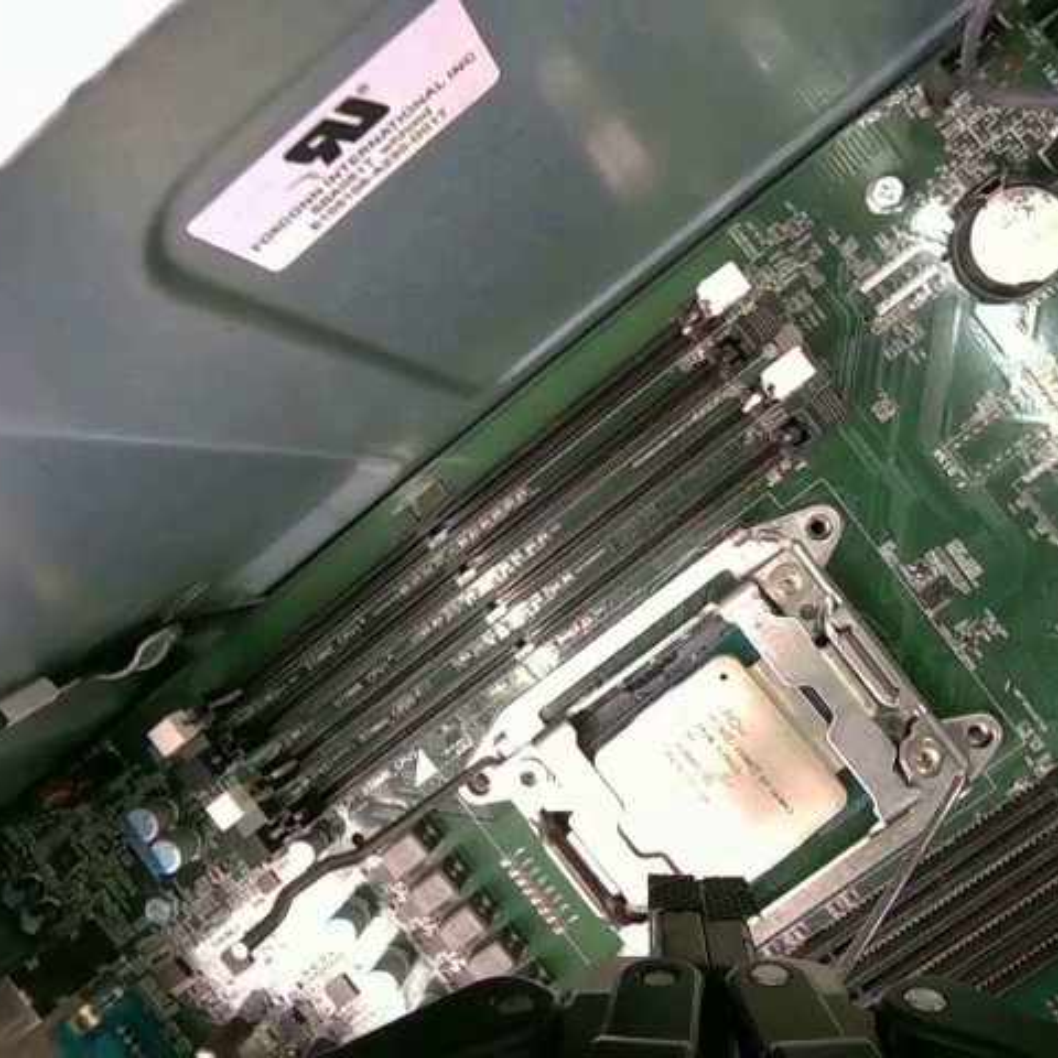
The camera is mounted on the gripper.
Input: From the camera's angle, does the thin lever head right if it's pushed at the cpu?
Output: no
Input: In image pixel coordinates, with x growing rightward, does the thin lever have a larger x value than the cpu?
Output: yes
